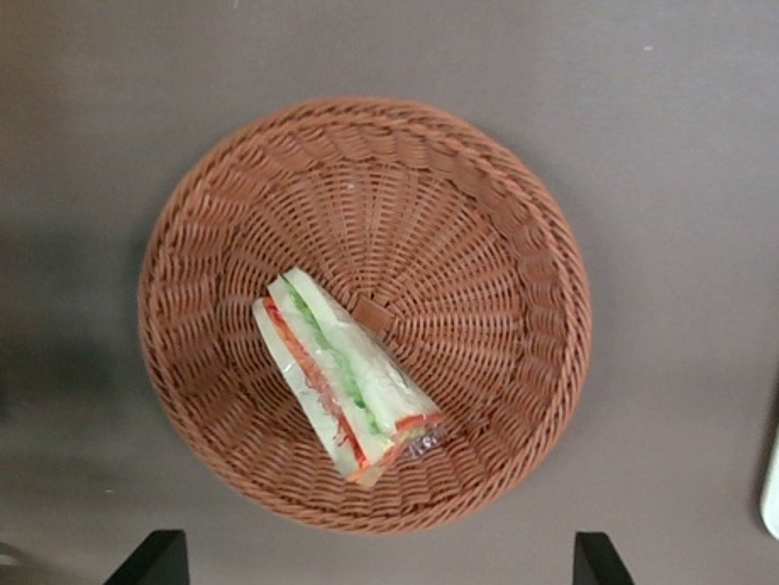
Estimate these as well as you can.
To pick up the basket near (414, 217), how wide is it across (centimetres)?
29.1 centimetres.

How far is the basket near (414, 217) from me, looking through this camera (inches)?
17.5 inches.

